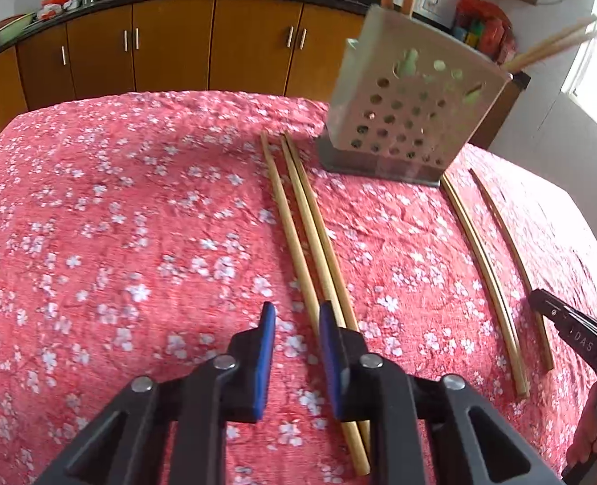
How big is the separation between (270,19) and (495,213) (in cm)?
118.6

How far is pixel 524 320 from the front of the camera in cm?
17.3

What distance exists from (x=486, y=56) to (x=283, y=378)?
0.849ft

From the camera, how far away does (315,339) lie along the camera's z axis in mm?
139

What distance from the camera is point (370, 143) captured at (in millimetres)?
209

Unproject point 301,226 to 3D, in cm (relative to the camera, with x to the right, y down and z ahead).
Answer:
(0.2, -1.1, 18.4)

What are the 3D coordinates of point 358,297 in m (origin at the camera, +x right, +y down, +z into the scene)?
(0.036, 0.033, 0.160)

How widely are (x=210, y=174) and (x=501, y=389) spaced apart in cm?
27.0

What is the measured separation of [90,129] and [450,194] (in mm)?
385

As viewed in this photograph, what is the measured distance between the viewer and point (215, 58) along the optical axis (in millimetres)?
1005

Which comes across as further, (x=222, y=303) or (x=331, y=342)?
(x=222, y=303)

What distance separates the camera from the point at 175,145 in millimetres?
213

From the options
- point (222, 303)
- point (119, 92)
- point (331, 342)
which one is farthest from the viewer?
point (119, 92)

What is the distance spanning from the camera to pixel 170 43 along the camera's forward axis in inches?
34.81

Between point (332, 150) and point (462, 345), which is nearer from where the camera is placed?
point (462, 345)

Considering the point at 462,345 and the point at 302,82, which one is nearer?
the point at 462,345

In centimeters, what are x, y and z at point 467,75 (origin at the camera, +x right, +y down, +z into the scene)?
(12.8, -12.7, 14.9)

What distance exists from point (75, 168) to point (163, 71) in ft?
3.890

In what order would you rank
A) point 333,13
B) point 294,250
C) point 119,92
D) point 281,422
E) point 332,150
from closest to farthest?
point 281,422
point 294,250
point 332,150
point 333,13
point 119,92

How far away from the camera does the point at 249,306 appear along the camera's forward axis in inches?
5.64

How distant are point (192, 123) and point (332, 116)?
0.136 metres

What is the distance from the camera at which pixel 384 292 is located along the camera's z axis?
16.5 centimetres

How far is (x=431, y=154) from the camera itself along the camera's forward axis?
0.221 m
